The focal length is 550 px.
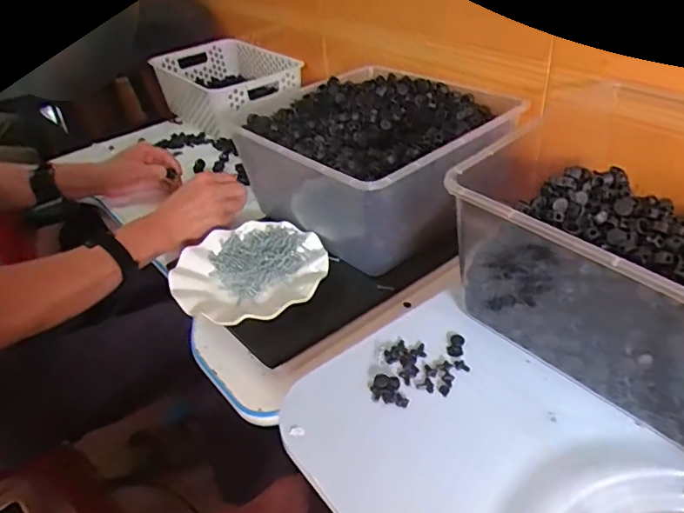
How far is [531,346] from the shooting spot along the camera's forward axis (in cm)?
47.5

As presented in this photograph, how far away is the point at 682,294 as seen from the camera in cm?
33.0

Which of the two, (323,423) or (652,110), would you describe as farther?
(652,110)

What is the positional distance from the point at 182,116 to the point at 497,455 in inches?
39.99

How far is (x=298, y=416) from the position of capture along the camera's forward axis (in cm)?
44.1

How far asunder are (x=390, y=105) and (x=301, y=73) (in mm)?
353

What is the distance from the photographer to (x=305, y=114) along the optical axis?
779mm

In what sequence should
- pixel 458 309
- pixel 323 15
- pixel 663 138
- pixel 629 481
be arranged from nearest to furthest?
pixel 629 481
pixel 458 309
pixel 663 138
pixel 323 15

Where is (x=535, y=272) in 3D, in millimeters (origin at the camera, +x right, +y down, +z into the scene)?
(179, 15, 511)

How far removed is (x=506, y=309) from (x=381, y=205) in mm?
178

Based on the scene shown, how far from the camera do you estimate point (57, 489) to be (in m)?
1.039

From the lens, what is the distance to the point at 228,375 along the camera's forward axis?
58.7cm

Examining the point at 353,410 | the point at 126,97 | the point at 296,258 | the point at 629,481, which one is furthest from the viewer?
the point at 126,97

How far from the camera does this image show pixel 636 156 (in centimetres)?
61.2

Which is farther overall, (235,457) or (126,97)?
(126,97)

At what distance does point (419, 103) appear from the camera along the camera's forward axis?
77.6 centimetres

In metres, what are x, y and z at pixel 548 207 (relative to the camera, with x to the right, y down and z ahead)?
(0.205, -0.049, 0.547)

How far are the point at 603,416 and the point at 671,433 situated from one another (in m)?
0.046

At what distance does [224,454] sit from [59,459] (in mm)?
326

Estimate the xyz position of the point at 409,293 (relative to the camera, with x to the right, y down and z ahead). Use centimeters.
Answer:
(7.9, 4.3, 64.7)

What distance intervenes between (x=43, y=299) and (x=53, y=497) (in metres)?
0.676

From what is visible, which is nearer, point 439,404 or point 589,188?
point 439,404

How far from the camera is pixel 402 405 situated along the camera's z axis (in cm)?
44.7
